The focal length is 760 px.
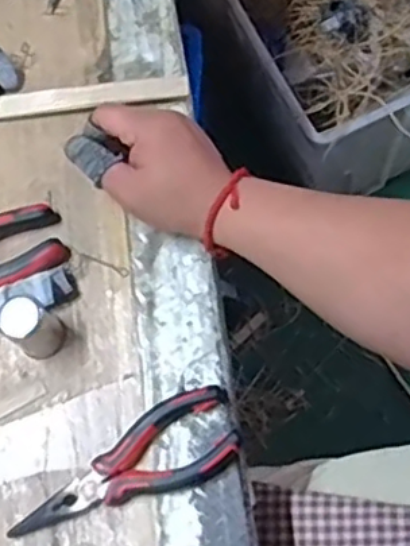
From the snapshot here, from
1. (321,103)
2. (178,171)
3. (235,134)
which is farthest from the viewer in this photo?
(235,134)

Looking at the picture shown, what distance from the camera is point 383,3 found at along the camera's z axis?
44.53 inches

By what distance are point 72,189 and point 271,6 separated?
67.8 centimetres

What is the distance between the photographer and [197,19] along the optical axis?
1215mm

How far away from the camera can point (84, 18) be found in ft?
2.122

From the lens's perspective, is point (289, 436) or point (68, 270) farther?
point (289, 436)

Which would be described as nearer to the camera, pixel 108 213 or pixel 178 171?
pixel 178 171

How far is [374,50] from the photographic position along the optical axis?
3.530ft

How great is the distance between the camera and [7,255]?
576mm

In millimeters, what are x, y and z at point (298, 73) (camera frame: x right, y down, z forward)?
(142, -301, 1116)

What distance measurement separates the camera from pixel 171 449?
0.527m

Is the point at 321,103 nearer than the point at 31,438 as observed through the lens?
No

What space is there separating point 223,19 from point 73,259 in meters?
0.718

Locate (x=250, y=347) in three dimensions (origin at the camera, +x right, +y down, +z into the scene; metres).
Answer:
(0.070, 0.113, 1.179)

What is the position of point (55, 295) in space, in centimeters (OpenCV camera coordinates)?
(-10.7, 1.6, 55.4)

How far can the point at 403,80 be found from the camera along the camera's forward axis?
1124 millimetres

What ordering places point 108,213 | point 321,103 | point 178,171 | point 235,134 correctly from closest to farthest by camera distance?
point 178,171
point 108,213
point 321,103
point 235,134

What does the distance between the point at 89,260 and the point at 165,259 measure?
57 millimetres

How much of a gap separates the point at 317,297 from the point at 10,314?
20.6 cm

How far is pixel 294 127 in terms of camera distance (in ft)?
3.467

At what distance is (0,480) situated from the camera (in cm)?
53.1

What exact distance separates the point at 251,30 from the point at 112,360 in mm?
693

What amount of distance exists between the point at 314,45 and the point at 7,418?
75.8cm
